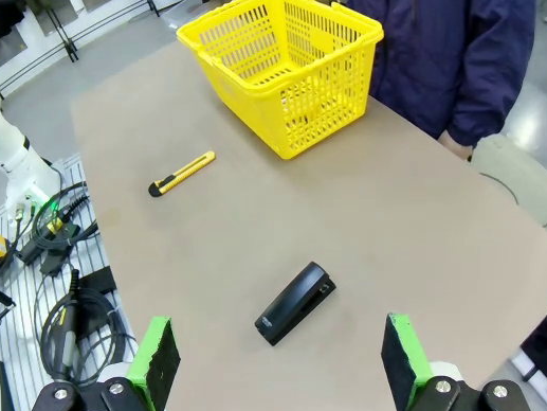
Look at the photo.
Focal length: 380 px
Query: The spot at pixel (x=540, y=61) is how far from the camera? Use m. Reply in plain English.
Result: The camera sees the spot at pixel (x=540, y=61) at a depth of 2.070 m.
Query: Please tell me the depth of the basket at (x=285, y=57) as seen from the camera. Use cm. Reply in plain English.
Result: Relative to the camera, the basket at (x=285, y=57) sits at a depth of 85.3 cm.
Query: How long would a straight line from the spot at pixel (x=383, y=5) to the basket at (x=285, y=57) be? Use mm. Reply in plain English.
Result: As the crow flies, the spot at pixel (x=383, y=5) to the basket at (x=285, y=57) is 259 mm.
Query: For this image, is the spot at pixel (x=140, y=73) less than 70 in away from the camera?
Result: yes
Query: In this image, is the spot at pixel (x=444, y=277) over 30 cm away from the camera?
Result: yes
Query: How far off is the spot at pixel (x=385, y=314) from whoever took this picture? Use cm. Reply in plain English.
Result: The camera is separated from the spot at pixel (x=385, y=314) by 47.7 cm.
